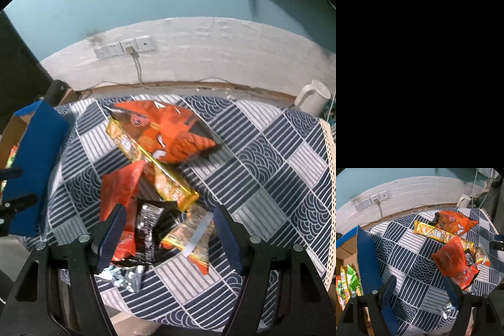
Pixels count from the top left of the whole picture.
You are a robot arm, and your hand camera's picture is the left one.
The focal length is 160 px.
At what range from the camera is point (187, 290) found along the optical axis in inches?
7.22

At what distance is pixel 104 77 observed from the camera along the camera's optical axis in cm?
82.6

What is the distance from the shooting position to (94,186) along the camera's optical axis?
0.899ft

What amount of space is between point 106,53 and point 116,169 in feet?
2.479

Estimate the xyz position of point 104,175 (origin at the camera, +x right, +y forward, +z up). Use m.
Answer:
(-0.114, 0.271, -0.013)

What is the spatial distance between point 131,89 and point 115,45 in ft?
1.029

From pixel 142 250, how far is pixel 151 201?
76 millimetres

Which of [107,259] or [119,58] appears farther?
[119,58]

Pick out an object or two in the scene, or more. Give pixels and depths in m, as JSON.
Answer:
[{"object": "black packet", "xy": [148, 230], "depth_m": 0.203}, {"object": "box", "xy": [33, 155], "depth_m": 0.257}]

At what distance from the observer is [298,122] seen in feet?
0.775

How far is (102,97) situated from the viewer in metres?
0.919

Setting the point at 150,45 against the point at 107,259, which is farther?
the point at 150,45

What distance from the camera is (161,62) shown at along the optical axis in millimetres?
685

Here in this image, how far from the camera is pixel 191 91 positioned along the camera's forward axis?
0.786 m

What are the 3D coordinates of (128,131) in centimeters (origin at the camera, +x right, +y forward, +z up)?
(-5.6, 21.7, 5.1)

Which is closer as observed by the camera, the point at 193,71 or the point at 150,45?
the point at 150,45

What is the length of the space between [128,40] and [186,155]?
738mm

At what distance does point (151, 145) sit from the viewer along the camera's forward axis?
0.216 meters
